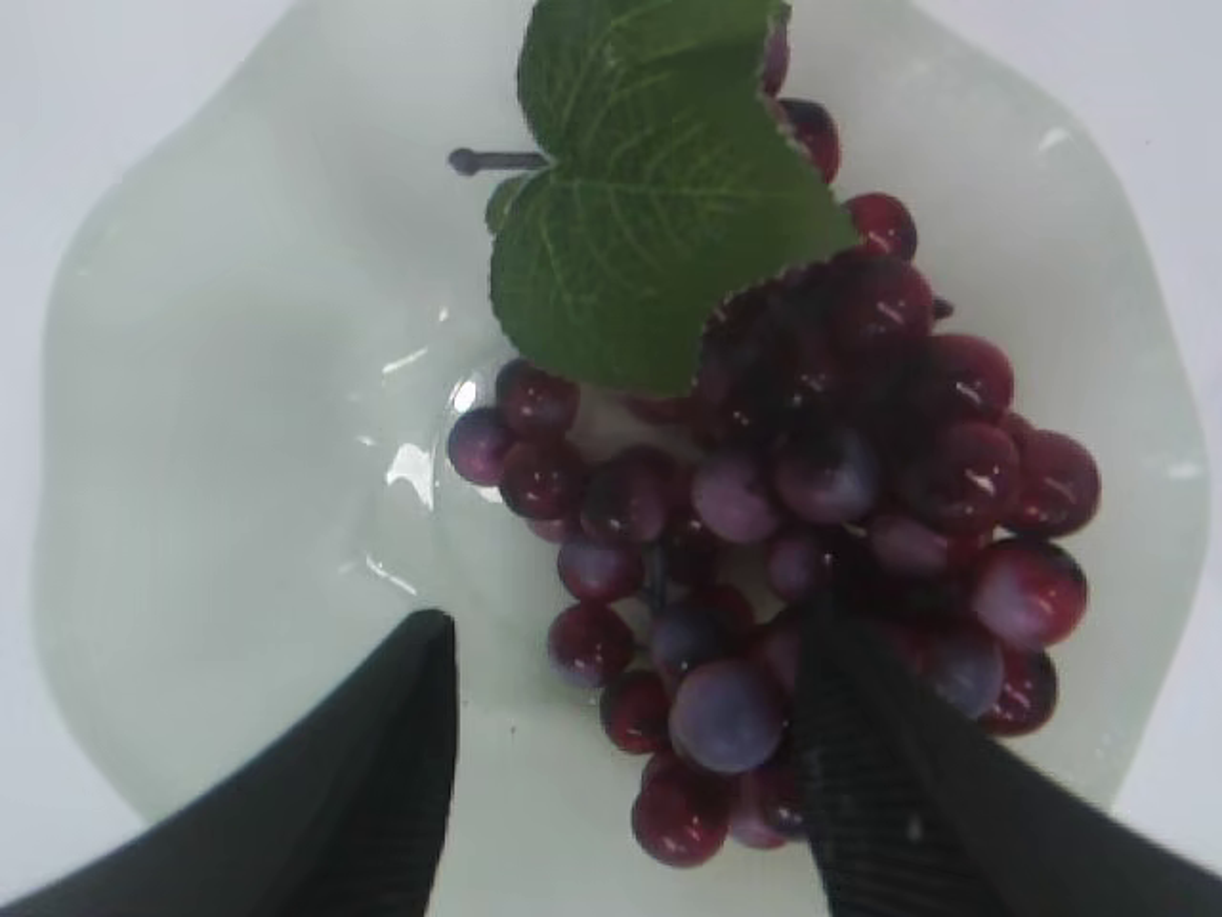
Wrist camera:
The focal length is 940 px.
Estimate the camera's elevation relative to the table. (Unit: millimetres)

235 mm

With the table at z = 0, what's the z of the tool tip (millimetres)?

114 mm

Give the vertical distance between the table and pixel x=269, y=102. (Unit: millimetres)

60 mm

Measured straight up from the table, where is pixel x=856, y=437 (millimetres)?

76 mm

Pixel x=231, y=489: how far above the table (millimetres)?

36 mm

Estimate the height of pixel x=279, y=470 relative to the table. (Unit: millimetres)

27 mm

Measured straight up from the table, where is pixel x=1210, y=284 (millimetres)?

0 mm

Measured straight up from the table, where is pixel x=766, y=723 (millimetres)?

75 mm

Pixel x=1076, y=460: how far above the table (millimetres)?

85 mm

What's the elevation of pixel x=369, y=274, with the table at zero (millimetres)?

24 mm

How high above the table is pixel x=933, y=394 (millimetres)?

85 mm

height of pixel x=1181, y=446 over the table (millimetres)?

0 mm

